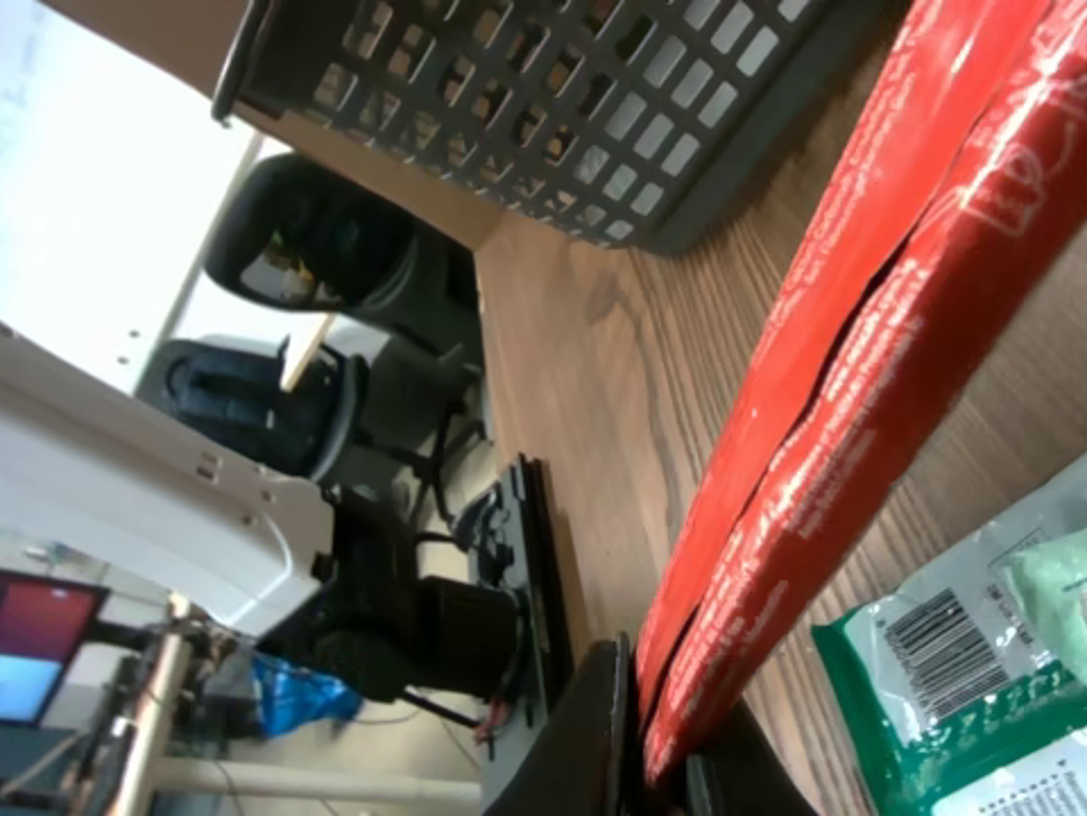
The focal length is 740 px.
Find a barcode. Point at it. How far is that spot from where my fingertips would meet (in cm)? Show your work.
Where the fingertips would meet: pixel (652, 677), depth ≈ 9.5 cm
Barcode: pixel (945, 656), depth ≈ 25.1 cm
Ahead = object depth - fingertip depth = 25.1 - 9.5 = 15.6 cm
Right of the fingertips ≈ 10.0 cm
Down from the fingertips ≈ 5.1 cm
Straight-line distance = sqrt(ahead^2 + right^2 + down^2) = sqrt(15.6^2 + 10.0^2 + 5.1^2) = 19.2 cm
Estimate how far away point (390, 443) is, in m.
2.49
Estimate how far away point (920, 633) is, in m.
0.26
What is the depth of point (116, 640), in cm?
141.6
